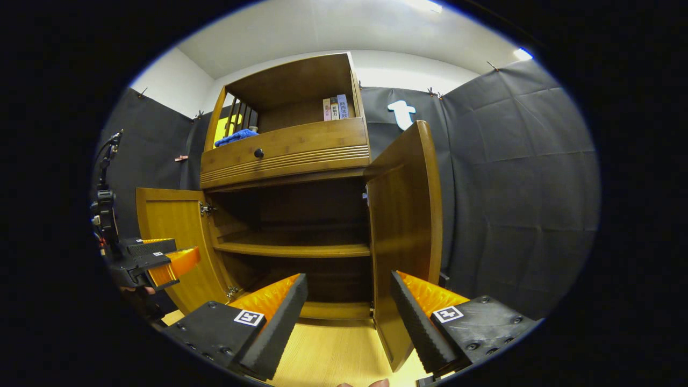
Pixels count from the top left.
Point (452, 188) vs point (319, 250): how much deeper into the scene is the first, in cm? Close to 53.3 cm.
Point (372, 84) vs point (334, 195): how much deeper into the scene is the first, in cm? Close to 21.3 cm.
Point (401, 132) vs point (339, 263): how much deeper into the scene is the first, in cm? Close to 19.2 cm.
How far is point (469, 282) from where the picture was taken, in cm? Depth: 77.9 cm.
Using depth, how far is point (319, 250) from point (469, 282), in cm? It's about 105.4 cm.
